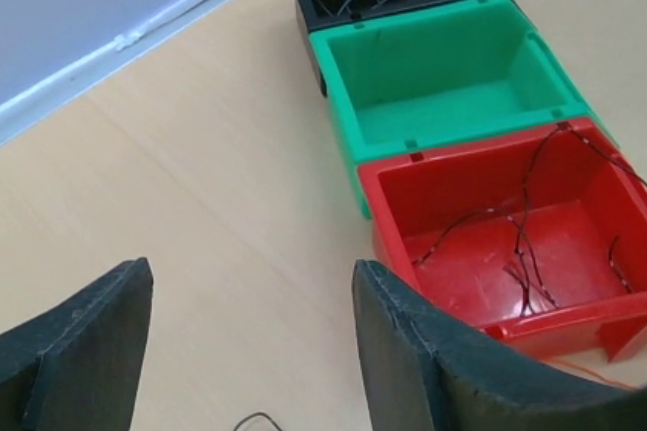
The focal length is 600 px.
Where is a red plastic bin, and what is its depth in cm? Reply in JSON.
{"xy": [451, 218], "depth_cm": 39.1}
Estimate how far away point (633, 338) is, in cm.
31.1
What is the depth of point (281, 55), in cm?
52.0
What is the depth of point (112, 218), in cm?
43.6
